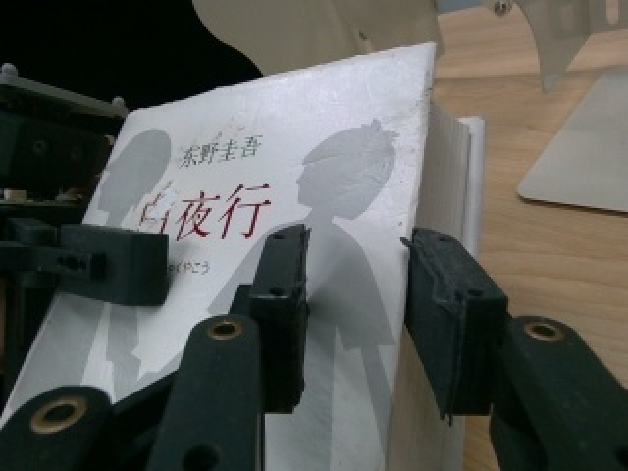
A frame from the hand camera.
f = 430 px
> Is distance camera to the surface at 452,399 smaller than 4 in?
Yep.
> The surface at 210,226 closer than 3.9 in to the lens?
Nope.
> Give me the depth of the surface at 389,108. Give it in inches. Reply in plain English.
About 5.0 in.
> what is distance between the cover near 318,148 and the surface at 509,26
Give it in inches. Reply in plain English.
Approximately 14.3 in.
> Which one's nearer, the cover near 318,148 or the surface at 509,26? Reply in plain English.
The cover near 318,148 is closer.
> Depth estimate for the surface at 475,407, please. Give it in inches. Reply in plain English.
It's roughly 2.8 in from the lens.
